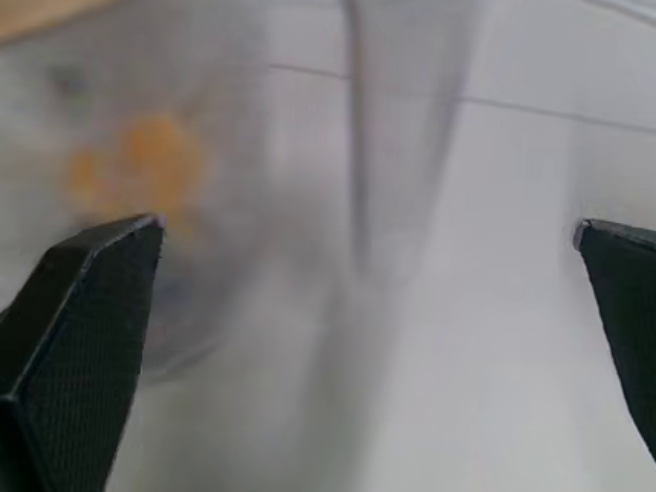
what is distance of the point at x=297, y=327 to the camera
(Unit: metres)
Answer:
0.238m
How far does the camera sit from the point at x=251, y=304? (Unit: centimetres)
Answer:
24.2cm
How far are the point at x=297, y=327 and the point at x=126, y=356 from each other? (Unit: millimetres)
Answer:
158mm
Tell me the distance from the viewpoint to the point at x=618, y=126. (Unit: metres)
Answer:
0.337m
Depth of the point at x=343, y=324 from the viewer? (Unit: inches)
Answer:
9.5in
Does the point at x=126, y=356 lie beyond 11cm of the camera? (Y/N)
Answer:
N
